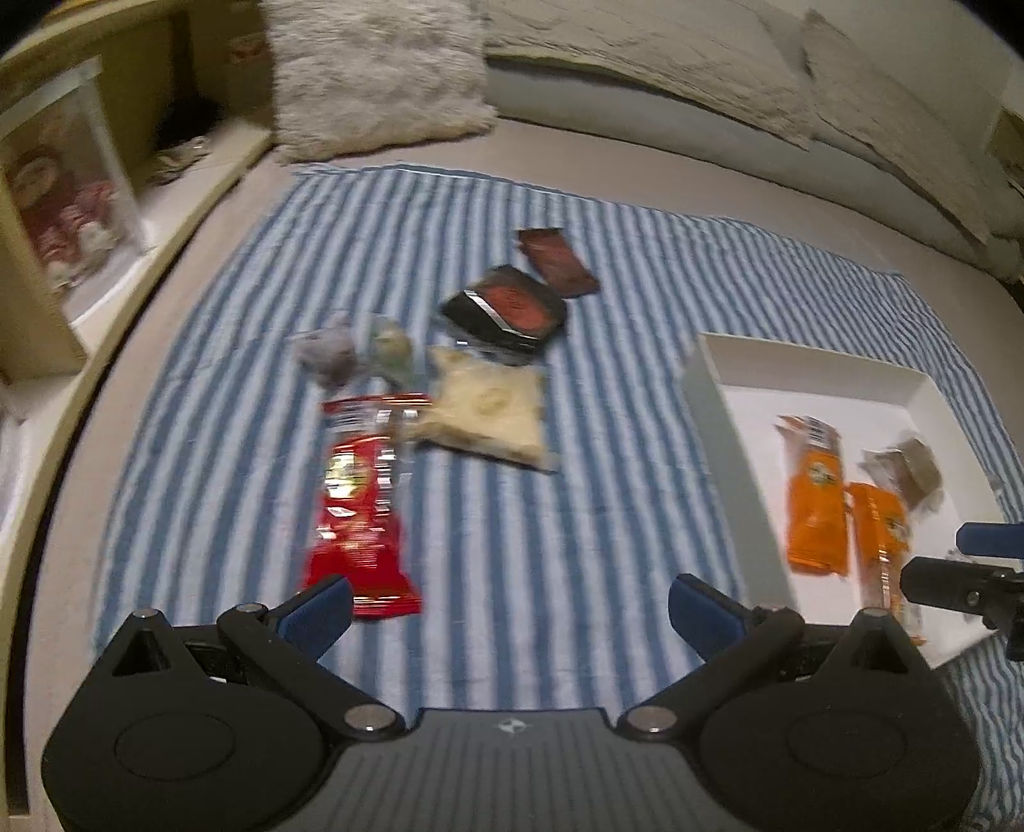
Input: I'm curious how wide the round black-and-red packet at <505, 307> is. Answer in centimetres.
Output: 7.4
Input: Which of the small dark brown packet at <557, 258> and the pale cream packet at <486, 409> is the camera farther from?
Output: small dark brown packet
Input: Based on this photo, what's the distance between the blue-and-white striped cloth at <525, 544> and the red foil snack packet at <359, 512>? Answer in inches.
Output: 3.6
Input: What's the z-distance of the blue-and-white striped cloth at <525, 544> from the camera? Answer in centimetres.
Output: 26.0
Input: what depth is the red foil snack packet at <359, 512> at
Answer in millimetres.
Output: 227
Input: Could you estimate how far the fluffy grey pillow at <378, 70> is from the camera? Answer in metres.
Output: 0.426
